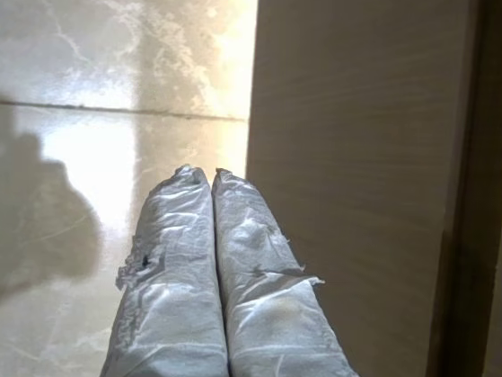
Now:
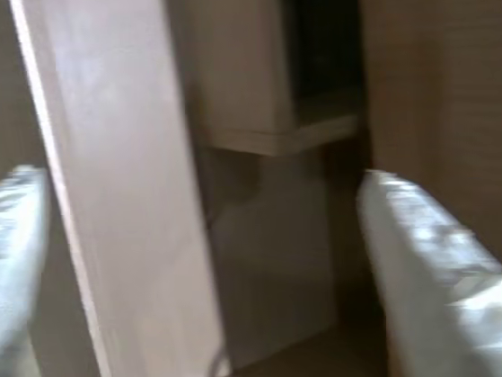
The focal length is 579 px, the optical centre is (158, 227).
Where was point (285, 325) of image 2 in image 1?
out of view
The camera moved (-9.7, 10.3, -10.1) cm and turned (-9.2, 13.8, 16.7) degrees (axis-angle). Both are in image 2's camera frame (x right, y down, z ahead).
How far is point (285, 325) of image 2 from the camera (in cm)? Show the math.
Same point in image 1: out of view, so can't triangulate
Depth ≈ 64.6 cm
